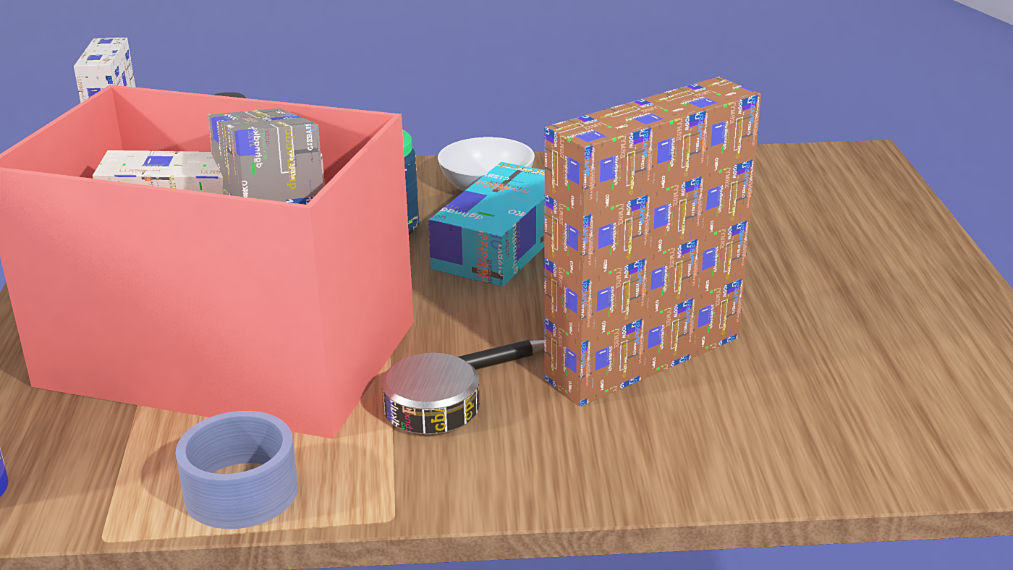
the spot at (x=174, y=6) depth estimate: 513.5 centimetres
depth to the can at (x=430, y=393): 107.9 centimetres
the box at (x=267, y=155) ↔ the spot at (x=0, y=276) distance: 239.9 centimetres
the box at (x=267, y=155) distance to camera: 103.9 centimetres
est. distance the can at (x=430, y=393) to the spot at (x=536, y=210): 33.1 centimetres
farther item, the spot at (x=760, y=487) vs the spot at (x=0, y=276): The spot at (x=0, y=276)
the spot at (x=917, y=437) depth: 107.6 centimetres
